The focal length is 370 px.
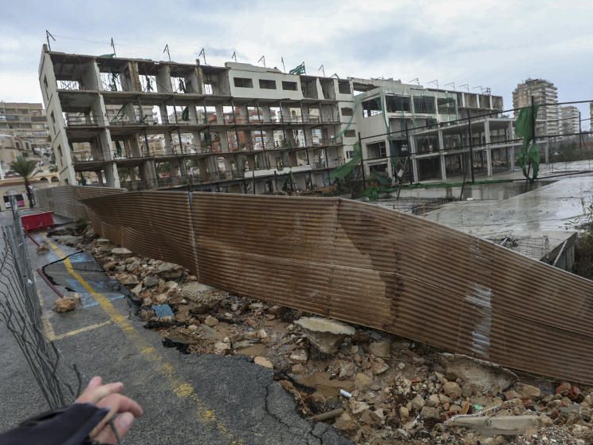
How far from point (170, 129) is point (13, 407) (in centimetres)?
3431

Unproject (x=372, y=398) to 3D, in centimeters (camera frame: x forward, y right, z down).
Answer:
(332, 69, 159)

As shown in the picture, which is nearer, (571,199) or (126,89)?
(571,199)

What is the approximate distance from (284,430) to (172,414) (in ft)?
3.00

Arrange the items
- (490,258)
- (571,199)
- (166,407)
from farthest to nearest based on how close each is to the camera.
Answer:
1. (571,199)
2. (490,258)
3. (166,407)

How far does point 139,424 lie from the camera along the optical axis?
113 inches

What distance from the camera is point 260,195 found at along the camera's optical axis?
15.3 feet

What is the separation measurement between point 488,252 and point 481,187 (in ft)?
52.6

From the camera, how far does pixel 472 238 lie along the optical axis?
3770 millimetres

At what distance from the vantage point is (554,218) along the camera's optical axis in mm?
8612

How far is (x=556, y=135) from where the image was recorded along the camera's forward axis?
14.5 metres

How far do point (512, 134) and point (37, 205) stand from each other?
5255 centimetres

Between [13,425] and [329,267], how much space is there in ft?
10.1

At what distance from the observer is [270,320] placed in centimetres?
465

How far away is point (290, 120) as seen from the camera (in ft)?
144

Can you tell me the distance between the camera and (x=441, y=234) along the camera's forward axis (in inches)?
147

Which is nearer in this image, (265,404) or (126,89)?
(265,404)

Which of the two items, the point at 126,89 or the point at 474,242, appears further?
the point at 126,89

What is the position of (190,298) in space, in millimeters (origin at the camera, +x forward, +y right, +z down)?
(5289, -1484, 1075)

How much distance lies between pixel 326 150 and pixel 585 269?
43.2 metres

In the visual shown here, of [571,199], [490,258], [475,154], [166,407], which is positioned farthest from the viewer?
[475,154]

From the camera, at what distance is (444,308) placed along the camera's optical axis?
12.0 feet

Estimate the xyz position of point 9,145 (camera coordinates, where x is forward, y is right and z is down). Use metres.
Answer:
(71.03, -52.87, -14.18)
